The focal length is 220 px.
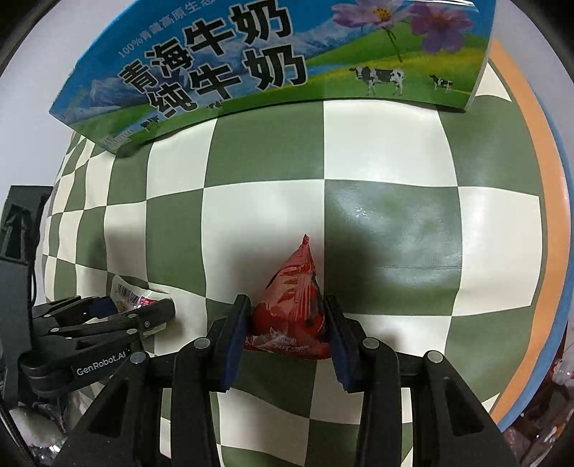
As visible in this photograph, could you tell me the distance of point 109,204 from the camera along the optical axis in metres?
0.162

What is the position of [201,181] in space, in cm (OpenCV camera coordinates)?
(-5.3, -3.9, 12.8)

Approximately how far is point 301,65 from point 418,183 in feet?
0.284

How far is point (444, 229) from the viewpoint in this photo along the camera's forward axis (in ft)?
0.283

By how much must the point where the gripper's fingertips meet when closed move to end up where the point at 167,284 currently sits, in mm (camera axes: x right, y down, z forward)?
(-82, -9, 5)

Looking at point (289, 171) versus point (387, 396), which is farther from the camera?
point (289, 171)

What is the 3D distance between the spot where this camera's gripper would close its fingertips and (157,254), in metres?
0.097

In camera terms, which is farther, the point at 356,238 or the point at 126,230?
the point at 126,230

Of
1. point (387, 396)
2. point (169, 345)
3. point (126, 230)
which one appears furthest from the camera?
point (126, 230)

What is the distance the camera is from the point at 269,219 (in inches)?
4.37

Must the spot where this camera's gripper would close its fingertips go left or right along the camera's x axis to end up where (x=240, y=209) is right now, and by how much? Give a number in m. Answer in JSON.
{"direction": "left", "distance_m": 0.026}

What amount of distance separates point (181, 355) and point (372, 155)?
0.388ft

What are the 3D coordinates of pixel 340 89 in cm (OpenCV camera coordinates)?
(3.2, -8.9, 10.3)

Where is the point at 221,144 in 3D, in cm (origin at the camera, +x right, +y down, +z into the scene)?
(-4.1, -6.2, 12.6)

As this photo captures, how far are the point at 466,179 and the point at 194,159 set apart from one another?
0.165 metres

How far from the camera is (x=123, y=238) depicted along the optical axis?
15.2 cm

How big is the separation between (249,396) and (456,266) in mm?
137

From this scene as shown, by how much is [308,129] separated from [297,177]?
0.099 ft

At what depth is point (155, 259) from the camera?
13.9cm

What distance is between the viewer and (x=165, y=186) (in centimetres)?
13.9

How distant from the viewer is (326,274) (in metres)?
0.104

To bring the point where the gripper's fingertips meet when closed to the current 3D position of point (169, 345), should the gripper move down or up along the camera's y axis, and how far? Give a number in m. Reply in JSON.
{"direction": "down", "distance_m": 0.035}

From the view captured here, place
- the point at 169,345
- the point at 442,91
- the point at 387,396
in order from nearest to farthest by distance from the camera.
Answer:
1. the point at 387,396
2. the point at 442,91
3. the point at 169,345

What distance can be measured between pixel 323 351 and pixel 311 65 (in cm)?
14.1

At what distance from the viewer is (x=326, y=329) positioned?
0.288 ft

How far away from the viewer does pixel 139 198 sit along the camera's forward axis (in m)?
0.148
